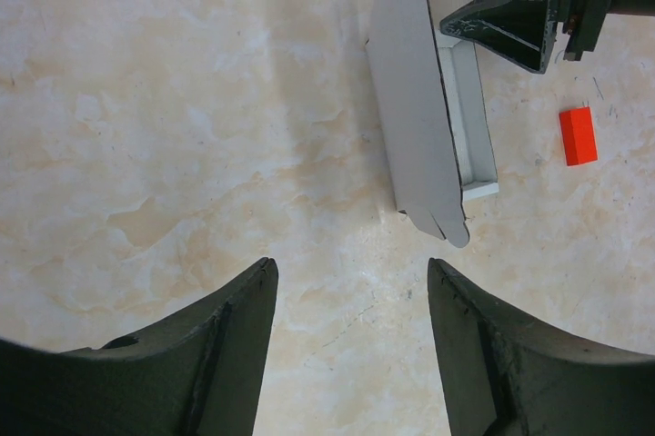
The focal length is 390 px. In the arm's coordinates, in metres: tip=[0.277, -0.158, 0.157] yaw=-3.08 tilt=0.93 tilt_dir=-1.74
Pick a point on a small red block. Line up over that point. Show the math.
Small red block: pixel (576, 123)
Going straight down, the gripper lands at: (294, 250)
Offset right in the picture ≈ 0.251 m
Offset up in the picture ≈ 0.112 m
Picture right, in the arm's axes = (cos(yaw), sin(yaw)) = (cos(-3.08), sin(-3.08)) = (-0.998, -0.062)
Picture up, in the arm's axes = (-sin(yaw), cos(yaw)) = (0.062, -0.998)
Move = offset right × picture right + offset up × picture up = 0.251 × (-0.998, -0.062) + 0.112 × (0.062, -0.998) = (-0.244, -0.127) m
New position = tip + move = (0.277, -0.158) + (-0.244, -0.127) = (0.033, -0.285) m
Distance to move = √((-0.244)² + (-0.127)²) = 0.275 m
Lined up before moving (within 0.02 m)? 0.275 ≥ 0.02, so no
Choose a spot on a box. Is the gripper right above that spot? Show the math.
Box: pixel (423, 65)
Going straight down, the gripper lands at: (294, 250)
Offset right in the picture ≈ 0.042 m
Offset up in the picture ≈ 0.093 m
Picture right, in the arm's axes = (cos(yaw), sin(yaw)) = (cos(-3.08), sin(-3.08)) = (-0.998, -0.062)
Picture up, in the arm's axes = (-sin(yaw), cos(yaw)) = (0.062, -0.998)
Move = offset right × picture right + offset up × picture up = 0.042 × (-0.998, -0.062) + 0.093 × (0.062, -0.998) = (-0.036, -0.095) m
New position = tip + move = (0.277, -0.158) + (-0.036, -0.095) = (0.241, -0.253) m
Distance to move = √((-0.036)² + (-0.095)²) = 0.102 m
Lined up (within 0.02 m)? 0.102 ≥ 0.02, so no
